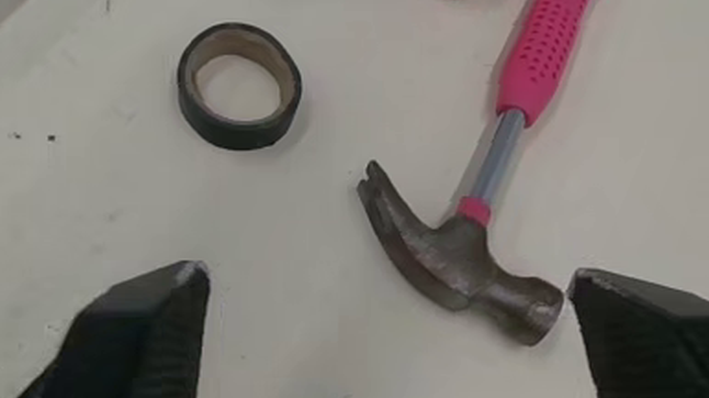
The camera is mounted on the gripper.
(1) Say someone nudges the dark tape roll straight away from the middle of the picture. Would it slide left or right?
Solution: Left.
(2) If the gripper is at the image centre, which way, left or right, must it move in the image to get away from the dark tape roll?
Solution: Right.
